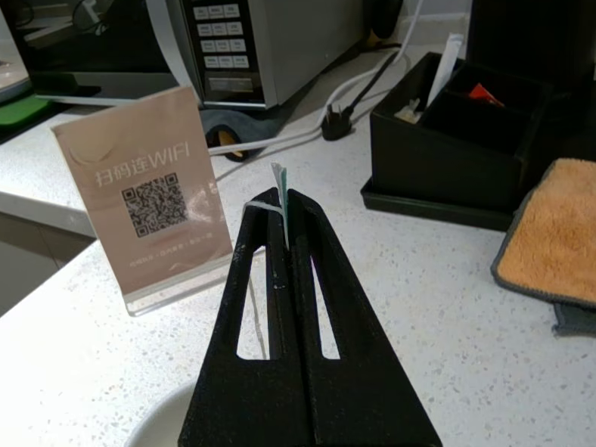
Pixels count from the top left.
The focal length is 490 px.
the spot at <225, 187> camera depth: 51.3 cm.
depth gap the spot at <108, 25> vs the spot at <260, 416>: 56.5 cm.
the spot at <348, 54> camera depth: 78.6 cm.
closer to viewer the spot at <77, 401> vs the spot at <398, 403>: The spot at <398, 403>.
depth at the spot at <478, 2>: 51.9 cm.
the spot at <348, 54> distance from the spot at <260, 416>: 77.5 cm.
